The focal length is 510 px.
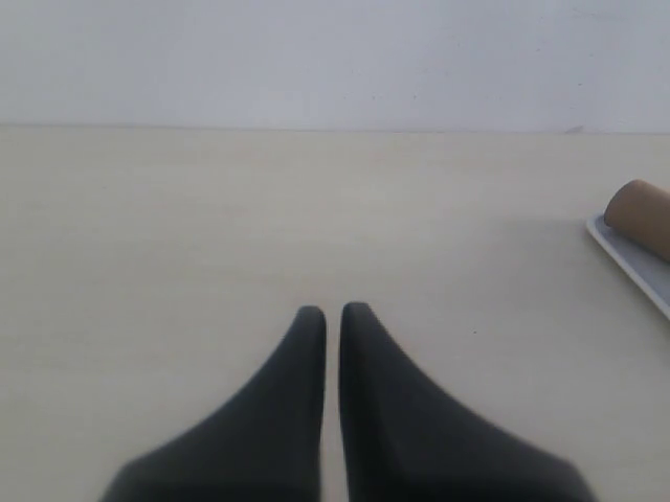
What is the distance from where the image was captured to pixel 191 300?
1.319 feet

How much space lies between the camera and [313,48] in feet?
2.08

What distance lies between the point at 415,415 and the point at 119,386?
0.31 m

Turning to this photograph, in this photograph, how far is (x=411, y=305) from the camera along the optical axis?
1.325ft

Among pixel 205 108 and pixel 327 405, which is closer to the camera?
pixel 327 405

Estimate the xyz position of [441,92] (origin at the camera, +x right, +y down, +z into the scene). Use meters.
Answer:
(0.141, -0.177, 0.674)

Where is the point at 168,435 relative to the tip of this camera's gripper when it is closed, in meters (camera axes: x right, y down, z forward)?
(-0.098, 0.090, 0.184)

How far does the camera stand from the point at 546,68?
2.173ft

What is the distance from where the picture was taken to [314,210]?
52.0 centimetres

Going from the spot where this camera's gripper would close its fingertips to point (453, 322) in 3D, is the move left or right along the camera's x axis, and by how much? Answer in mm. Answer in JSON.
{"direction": "right", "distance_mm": 89}

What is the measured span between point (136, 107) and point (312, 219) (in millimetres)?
319

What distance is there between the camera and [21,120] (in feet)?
2.20

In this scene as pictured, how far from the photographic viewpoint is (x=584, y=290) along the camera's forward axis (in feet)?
1.39

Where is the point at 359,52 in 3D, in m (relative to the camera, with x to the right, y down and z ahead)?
(0.033, -0.217, 0.641)

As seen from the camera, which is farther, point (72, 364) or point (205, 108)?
point (205, 108)

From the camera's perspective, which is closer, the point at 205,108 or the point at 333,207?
the point at 333,207

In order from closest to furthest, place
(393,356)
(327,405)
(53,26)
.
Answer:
(393,356)
(327,405)
(53,26)

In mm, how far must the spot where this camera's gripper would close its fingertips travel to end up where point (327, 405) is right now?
228

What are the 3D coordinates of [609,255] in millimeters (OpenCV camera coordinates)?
(249, 25, 467)

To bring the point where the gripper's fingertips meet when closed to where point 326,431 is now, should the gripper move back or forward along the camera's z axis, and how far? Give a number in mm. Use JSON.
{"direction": "forward", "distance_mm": 195}

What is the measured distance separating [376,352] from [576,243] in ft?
1.47

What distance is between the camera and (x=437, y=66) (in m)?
0.66

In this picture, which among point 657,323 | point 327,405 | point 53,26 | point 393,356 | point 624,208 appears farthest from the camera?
point 53,26

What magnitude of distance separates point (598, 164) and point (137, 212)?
528mm

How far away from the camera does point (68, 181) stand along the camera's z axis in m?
0.56

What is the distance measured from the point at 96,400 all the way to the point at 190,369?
5.7 centimetres

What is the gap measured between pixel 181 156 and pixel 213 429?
58.7 centimetres
